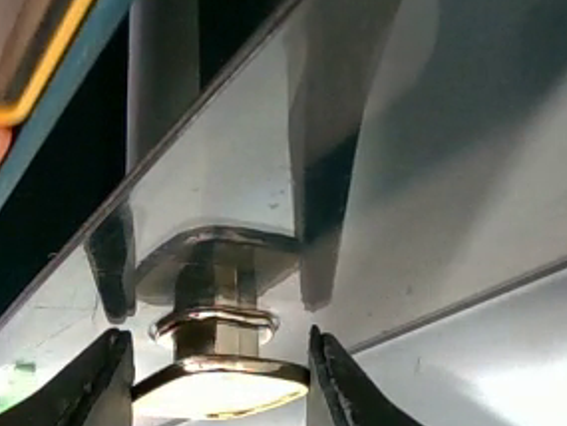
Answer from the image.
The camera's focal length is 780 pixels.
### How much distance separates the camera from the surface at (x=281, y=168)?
I'd estimate 10.9 centimeters.

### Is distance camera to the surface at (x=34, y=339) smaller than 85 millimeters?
no

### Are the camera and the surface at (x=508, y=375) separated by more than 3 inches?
yes

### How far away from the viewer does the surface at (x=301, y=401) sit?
19.5 centimeters or so.

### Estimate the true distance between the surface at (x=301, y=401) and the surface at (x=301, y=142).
Estimated: 10.7 centimeters.

